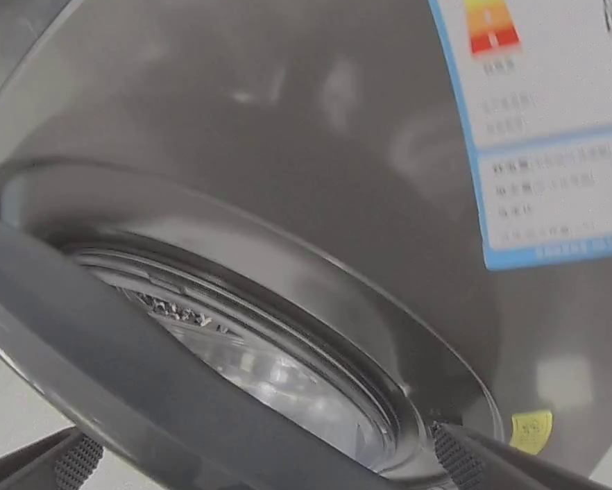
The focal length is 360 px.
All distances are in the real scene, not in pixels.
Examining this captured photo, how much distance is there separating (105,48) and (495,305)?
0.481 feet

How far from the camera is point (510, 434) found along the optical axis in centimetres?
16.8

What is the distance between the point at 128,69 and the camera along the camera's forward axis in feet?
0.30

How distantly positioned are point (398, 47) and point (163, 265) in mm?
144

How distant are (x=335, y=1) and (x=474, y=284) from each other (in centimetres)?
9.0

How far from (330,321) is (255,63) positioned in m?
0.11

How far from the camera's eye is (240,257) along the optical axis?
0.478 feet

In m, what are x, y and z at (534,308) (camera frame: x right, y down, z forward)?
(0.076, 0.021, 0.109)

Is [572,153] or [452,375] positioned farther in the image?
[452,375]

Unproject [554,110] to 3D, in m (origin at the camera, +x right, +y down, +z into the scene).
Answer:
(0.056, -0.030, 0.070)

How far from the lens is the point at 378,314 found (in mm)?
138

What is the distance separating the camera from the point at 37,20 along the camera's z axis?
0.08 meters

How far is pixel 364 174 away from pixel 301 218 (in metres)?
0.03

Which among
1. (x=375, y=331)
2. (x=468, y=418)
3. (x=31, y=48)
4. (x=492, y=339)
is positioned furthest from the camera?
(x=468, y=418)

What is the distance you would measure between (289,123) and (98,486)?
110.2 cm

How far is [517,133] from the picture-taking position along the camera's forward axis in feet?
0.25

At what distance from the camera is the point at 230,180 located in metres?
0.11

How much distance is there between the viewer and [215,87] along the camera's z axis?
0.297ft

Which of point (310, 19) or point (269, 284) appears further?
point (269, 284)

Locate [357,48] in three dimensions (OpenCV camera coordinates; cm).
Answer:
(1.2, -4.4, 7.5)

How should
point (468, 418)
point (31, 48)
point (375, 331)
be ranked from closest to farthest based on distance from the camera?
point (31, 48)
point (375, 331)
point (468, 418)

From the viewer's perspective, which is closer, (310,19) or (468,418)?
(310,19)

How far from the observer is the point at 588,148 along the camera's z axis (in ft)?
0.24
